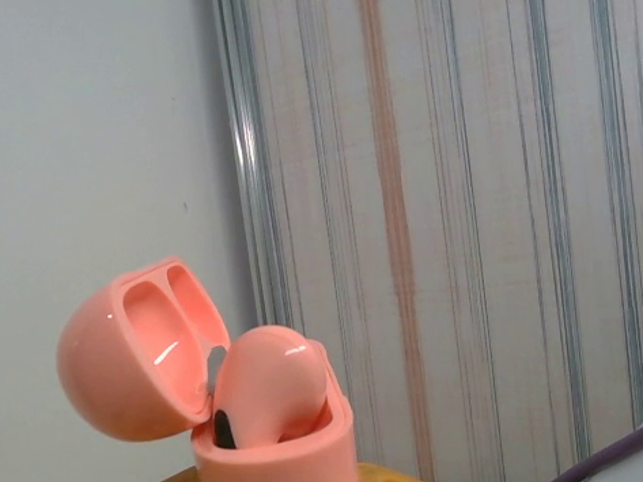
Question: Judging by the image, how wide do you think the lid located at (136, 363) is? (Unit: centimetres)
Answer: 2.2 centimetres

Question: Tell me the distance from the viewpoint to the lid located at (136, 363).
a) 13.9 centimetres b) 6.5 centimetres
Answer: b)

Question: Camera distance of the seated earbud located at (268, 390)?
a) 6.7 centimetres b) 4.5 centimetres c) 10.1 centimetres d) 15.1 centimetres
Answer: a)

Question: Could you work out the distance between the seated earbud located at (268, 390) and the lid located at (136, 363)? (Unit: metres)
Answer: 0.017 metres

